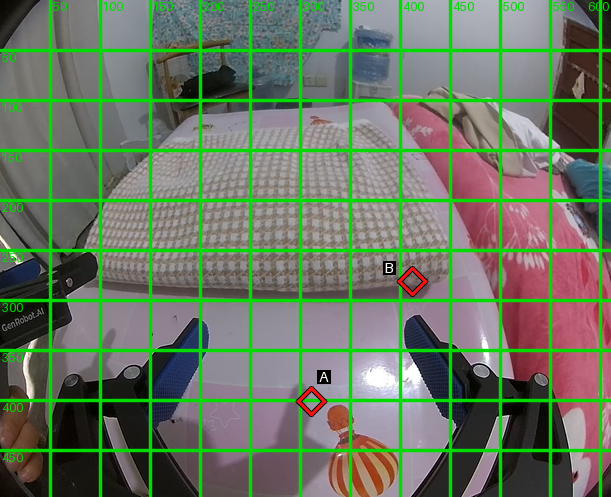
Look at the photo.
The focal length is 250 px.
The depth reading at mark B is 23.0 centimetres.
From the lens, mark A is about 17.8 centimetres away.
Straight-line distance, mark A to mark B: 14.8 centimetres.
